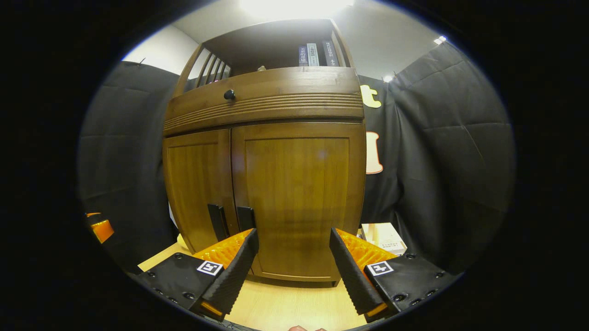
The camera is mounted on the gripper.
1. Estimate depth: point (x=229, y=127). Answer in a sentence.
The range from the camera to point (x=229, y=127) is 11.5 in.
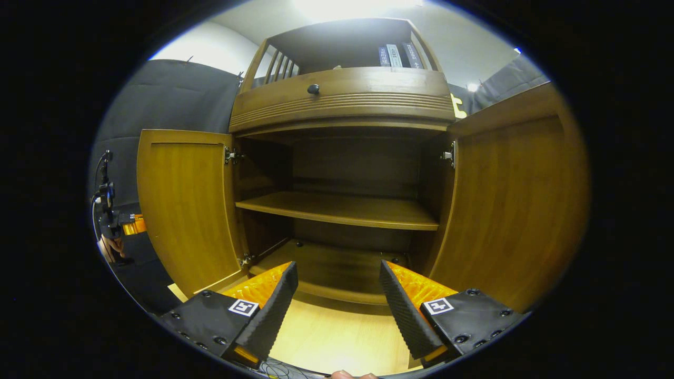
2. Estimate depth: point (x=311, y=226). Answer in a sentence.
The range from the camera to point (x=311, y=226) is 29.8 in.
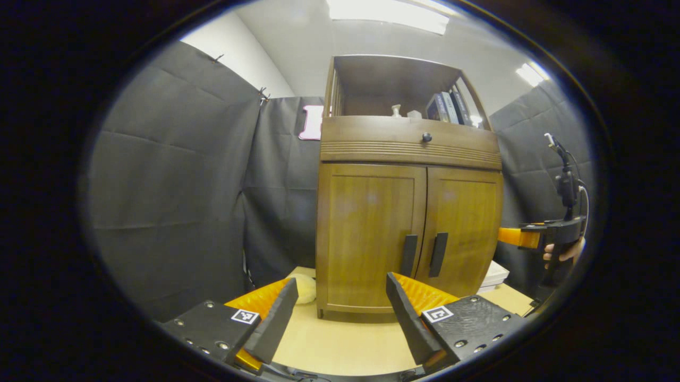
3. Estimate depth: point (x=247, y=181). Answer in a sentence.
The range from the camera to point (x=247, y=181) is 36.5 in.
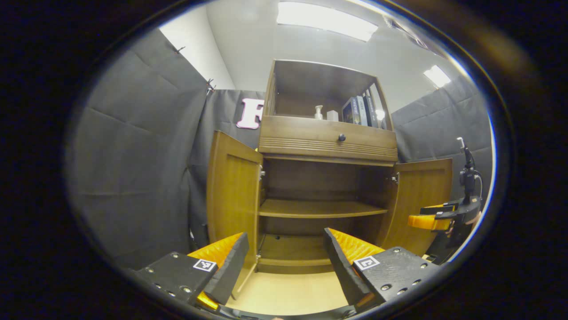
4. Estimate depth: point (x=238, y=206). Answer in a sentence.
The range from the camera to point (x=238, y=206) is 11.9 in.
